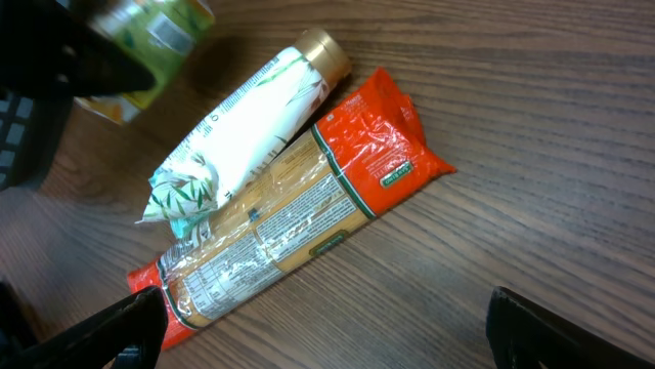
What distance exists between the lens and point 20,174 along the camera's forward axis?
1.471 ft

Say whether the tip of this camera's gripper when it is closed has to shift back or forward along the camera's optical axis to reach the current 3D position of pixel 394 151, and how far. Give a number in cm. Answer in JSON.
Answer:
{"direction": "forward", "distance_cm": 13.0}

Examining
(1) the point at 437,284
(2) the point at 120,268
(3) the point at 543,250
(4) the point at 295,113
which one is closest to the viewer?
(3) the point at 543,250

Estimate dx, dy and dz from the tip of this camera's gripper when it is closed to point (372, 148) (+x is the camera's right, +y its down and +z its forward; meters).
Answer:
(0.033, -0.059, 0.135)

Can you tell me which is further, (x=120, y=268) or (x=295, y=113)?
(x=120, y=268)

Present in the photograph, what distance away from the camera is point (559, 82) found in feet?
0.709

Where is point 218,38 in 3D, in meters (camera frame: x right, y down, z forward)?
(-0.120, -0.163, 0.373)

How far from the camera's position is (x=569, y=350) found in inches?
2.50

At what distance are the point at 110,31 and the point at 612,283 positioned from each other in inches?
14.91

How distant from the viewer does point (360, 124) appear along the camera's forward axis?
236 millimetres

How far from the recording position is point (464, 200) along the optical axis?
228 mm

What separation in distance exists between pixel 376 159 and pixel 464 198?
66mm

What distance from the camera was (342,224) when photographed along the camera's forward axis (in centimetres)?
24.1

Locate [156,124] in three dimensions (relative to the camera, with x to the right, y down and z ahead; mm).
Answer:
(-199, -69, 391)

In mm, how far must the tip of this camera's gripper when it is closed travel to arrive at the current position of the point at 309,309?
179

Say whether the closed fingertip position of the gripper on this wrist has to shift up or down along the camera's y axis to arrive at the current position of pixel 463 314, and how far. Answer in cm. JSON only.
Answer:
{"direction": "down", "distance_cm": 5.0}

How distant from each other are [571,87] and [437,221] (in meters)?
0.122

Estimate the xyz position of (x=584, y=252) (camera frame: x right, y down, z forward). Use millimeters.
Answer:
(153, 41, 193)

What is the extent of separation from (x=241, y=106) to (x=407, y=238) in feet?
0.538

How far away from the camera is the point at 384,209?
0.239 m

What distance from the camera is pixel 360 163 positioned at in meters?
0.231

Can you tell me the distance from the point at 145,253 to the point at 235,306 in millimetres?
145

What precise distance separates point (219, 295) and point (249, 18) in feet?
0.927

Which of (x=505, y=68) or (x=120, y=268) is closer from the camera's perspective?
(x=505, y=68)

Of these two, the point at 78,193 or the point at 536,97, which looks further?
the point at 78,193

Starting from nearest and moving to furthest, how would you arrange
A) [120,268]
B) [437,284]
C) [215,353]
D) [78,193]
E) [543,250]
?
[543,250] < [437,284] < [215,353] < [120,268] < [78,193]

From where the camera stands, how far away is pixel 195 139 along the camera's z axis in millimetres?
274
